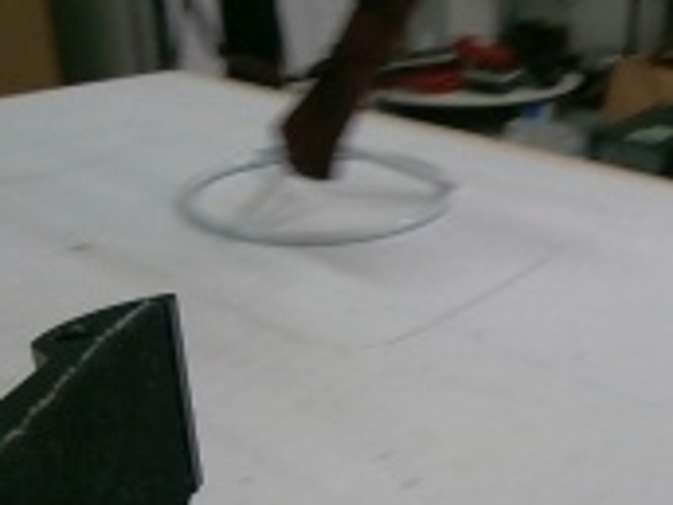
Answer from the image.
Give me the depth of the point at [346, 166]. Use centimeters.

49.8 cm

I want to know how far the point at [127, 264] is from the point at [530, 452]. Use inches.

8.2 in

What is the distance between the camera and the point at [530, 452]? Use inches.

9.4 in

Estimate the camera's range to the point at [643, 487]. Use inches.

8.6 in

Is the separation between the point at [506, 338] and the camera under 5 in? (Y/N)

N

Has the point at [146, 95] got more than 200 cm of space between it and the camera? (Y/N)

N

